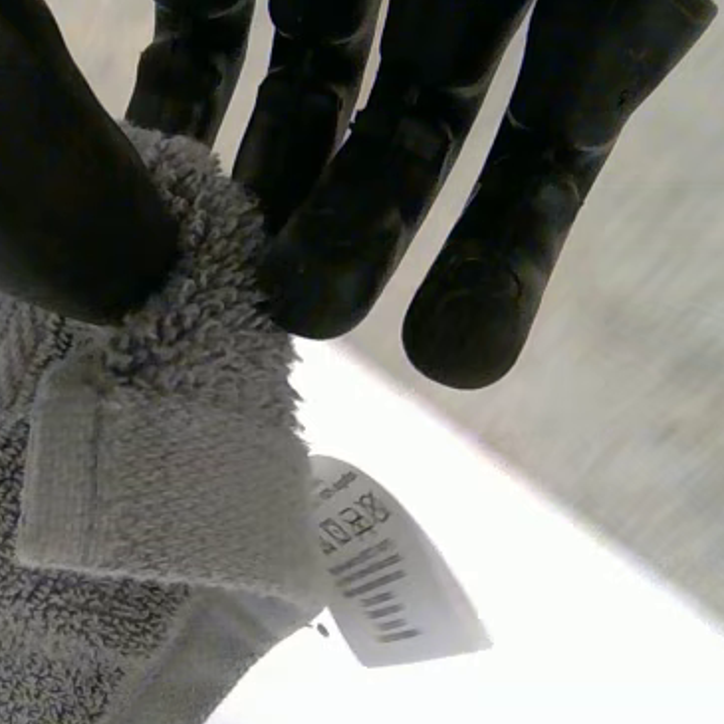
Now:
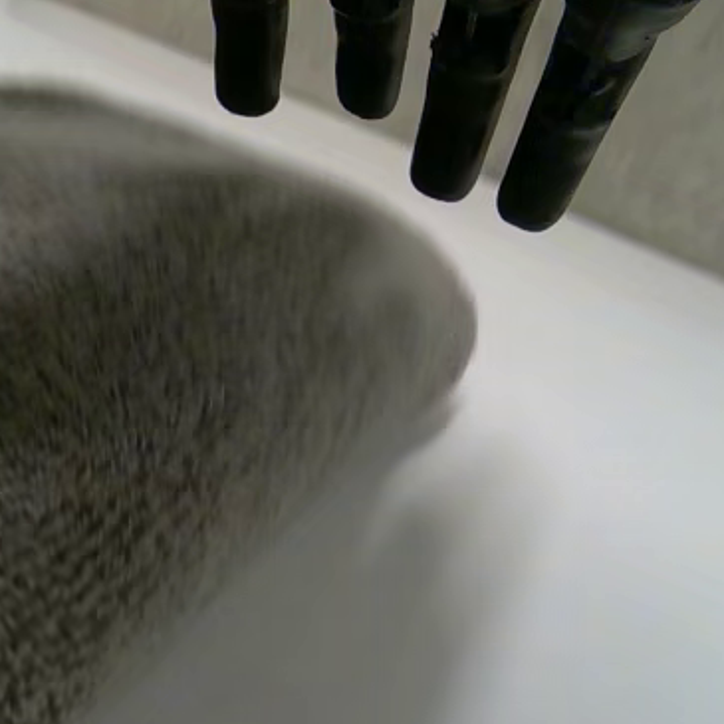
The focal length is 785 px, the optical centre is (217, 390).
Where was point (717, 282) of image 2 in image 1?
[382, 386]
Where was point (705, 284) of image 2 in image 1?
[370, 387]
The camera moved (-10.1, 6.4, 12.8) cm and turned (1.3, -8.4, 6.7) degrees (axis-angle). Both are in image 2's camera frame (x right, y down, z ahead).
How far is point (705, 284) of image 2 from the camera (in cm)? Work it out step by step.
Match in image 1: (370, 387)
Lens distortion: small
Corrected for the turn = (370, 387) rotated by (-1.3, 8.4, -6.7) degrees = (493, 380)
Disparity in x = 493 - 705 = -212 px
Pixels from centre = 493 - 217 = 276 px
Depth = (focal length * move right - pixels from centre * move ahead) / disparity = (785 * (-10.1) - 276 * 12.8) / (-212) = (-7928.5 - 3532.8) / (-212) = -11461.3 / (-212) = 54.1 cm
